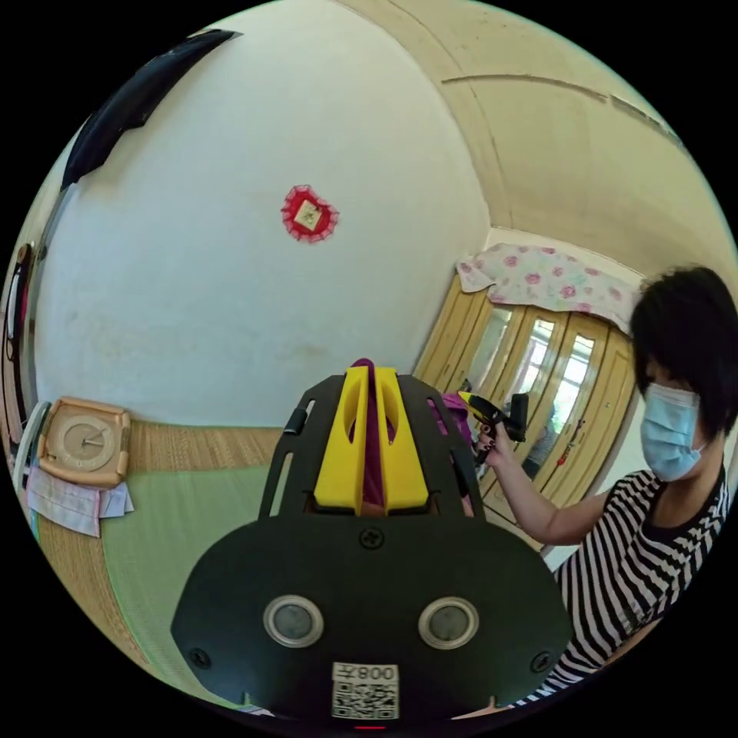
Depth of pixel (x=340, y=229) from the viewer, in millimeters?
Approx. 1175 mm
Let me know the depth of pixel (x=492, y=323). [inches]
Approx. 80.6 in
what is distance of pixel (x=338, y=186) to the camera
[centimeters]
Approx. 101.2 cm
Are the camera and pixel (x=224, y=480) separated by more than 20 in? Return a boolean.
True
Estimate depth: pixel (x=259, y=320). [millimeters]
Approx. 1076 mm
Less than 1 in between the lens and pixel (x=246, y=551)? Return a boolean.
False
